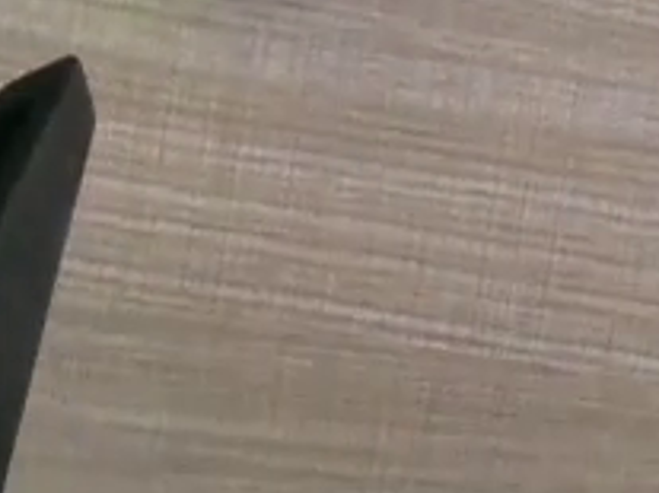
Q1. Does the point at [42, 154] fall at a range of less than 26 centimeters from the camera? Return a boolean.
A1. True

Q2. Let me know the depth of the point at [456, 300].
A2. 26.3 centimeters

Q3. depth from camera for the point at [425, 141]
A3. 25.8 centimeters

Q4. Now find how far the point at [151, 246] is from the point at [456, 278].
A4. 7.7 centimeters

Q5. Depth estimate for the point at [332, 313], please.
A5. 26.6 centimeters

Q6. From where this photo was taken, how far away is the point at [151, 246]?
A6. 26.6 centimeters

